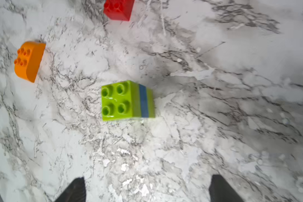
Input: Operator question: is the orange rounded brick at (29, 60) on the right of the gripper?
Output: No.
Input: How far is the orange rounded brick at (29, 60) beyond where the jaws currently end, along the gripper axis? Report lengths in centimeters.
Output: Around 21.5 centimeters.
